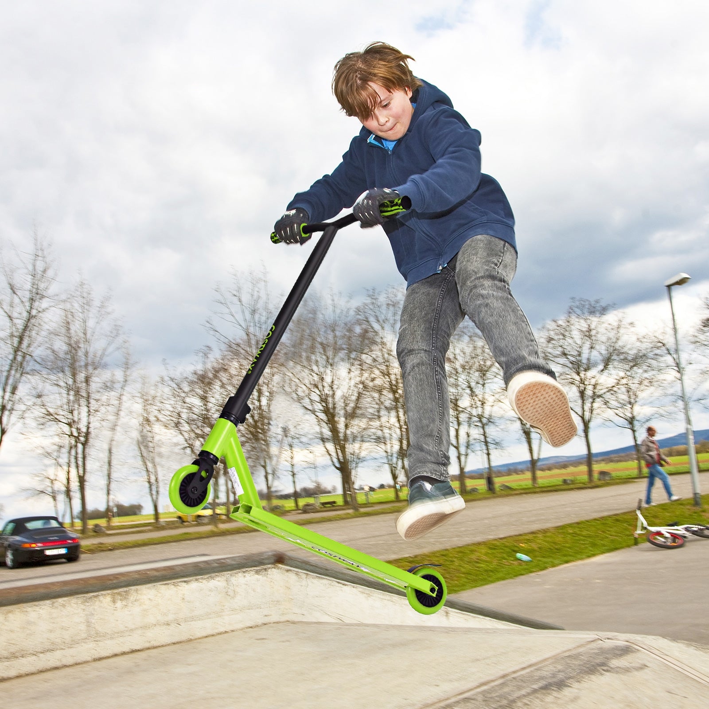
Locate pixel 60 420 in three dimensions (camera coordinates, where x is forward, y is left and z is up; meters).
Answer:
(21.61, 10.32, -2.31)

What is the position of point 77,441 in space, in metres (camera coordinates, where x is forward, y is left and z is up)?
(21.86, 9.81, -3.09)

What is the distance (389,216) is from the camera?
2377 mm

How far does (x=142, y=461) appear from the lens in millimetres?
25719

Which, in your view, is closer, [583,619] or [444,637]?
[444,637]

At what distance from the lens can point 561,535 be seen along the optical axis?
39.8ft

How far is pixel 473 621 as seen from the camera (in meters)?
4.43

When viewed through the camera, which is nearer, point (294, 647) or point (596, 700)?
point (596, 700)

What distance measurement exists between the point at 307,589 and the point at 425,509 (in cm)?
153

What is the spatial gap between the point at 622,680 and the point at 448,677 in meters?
0.62

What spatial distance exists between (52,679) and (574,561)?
939 centimetres

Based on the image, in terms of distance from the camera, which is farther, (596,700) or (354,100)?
(354,100)

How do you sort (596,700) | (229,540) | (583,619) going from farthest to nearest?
(229,540)
(583,619)
(596,700)

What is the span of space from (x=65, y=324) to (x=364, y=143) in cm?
2057

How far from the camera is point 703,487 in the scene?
69.8 feet

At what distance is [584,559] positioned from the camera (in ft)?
34.4

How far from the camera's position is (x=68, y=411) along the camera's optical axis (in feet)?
70.8

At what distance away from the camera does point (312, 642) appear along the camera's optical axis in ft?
9.87

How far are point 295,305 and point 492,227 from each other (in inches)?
36.6

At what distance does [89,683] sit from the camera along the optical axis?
2588 mm

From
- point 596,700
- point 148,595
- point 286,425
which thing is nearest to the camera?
point 596,700

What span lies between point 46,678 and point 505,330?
2.50m

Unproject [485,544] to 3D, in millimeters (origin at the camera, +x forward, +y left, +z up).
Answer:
(10969, -2337, -3377)
